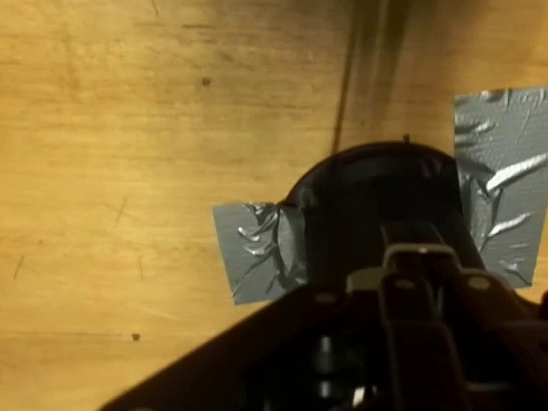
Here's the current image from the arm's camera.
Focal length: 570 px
Looking at this photo, what's the depth of the dark cup near (x=381, y=187)? Reply in plain English.
Roughly 238 mm from the viewpoint.

Looking at this photo, what's the depth of point (x=226, y=340)? Reply in plain English.
Roughly 107 mm from the viewpoint.

Looking at this photo, what's the depth of point (x=120, y=306)? Reply in plain English.
Roughly 321 mm from the viewpoint.

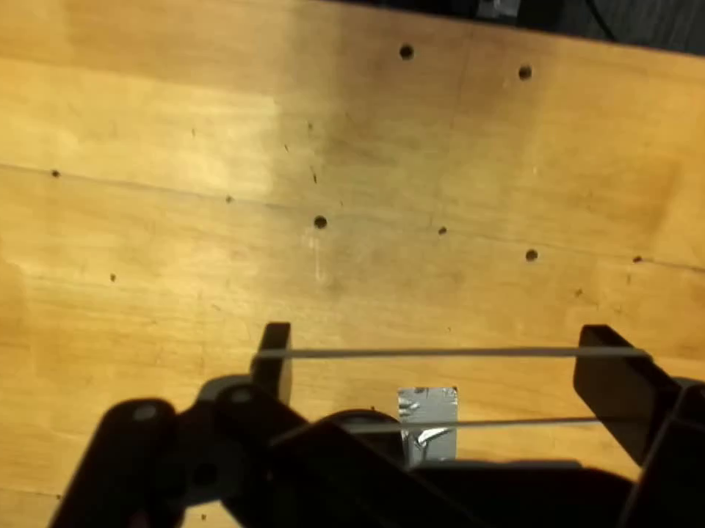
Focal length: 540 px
Looking at this photo, what's the depth of point (x=289, y=59)? Reply in plain English.
Roughly 344 mm from the viewpoint.

Looking at this photo, what's the depth of point (x=389, y=70)? Reply in plain English.
Roughly 348 mm from the viewpoint.

Looking at this photo, what's the depth of point (x=367, y=186)? Reply in plain English.
Roughly 379 mm from the viewpoint.

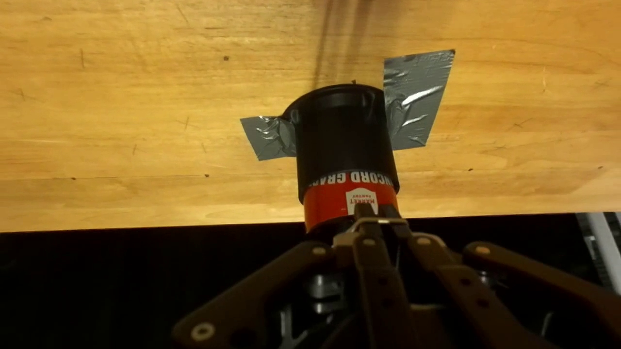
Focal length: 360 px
Looking at this photo, what's the depth of point (x=402, y=87)? Reply in plain English.
Roughly 274 mm from the viewpoint.

Looking at this photo, what's the depth of point (x=27, y=216)? Reply in plain English.
Roughly 445 mm from the viewpoint.

Looking at this photo, what's the depth of point (x=492, y=88)? Reply in plain English.
Roughly 284 mm from the viewpoint.

